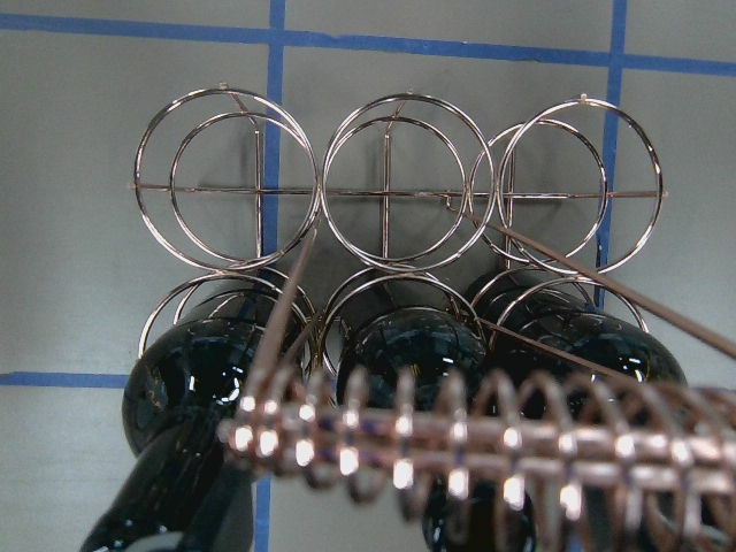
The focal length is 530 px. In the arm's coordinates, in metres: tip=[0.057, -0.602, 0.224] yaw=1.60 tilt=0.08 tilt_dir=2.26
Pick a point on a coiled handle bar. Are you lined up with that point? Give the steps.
Coiled handle bar: at (460, 443)
Going straight down, the gripper lands at: (410, 472)
Error right in the image: about 0.009 m
Error up in the image: about 0.019 m
Image right, in the arm's axes = (cos(yaw), sin(yaw)) = (cos(1.60), sin(1.60)) = (-0.029, 1.000)
Image up, in the arm's axes = (-sin(yaw), cos(yaw)) = (-1.000, -0.029)
Move = error right * image right + error up * image up = 0.009 * (-0.029, 1.000) + 0.019 * (-1.000, -0.029) = (-0.019, 0.008) m
Goal = tip + move = (0.057, -0.602) + (-0.019, 0.008) = (0.038, -0.594) m
Distance to move = sqrt((-0.019)^2 + 0.008^2) = 0.021 m
Lined up (within 0.02 m)? 0.021 >= 0.02, so no
